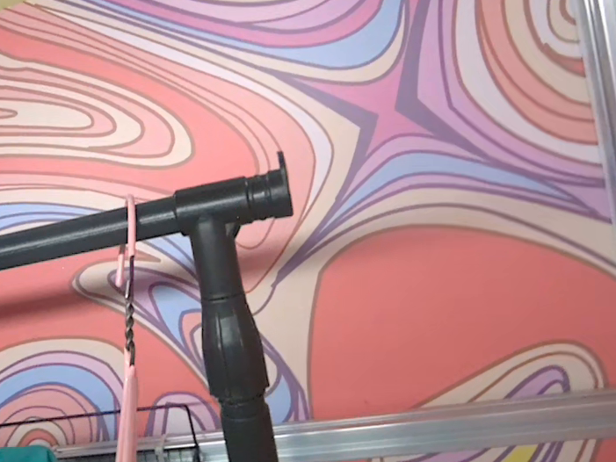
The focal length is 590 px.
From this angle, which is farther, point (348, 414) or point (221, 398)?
point (348, 414)

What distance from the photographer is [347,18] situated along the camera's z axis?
2.028ft

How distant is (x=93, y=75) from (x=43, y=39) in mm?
72

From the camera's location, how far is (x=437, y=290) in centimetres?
65.2

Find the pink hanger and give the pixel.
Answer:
[129, 417]

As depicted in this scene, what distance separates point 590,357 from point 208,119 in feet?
1.363

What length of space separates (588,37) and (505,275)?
0.207 meters

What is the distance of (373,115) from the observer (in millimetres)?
630

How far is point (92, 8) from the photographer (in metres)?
0.611

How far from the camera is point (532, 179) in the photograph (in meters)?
0.640

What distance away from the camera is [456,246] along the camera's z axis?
2.122ft

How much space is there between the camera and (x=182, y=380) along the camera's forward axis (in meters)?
0.658

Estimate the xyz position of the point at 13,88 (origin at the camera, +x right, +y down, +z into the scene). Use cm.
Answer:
(-33.3, -15.5, 61.2)

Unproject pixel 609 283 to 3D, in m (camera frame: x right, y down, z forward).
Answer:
(0.255, 0.043, 0.654)

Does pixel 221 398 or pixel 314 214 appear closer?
pixel 221 398

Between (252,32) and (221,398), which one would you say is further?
(252,32)

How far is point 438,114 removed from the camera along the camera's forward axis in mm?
631

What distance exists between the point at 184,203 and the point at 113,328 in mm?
396
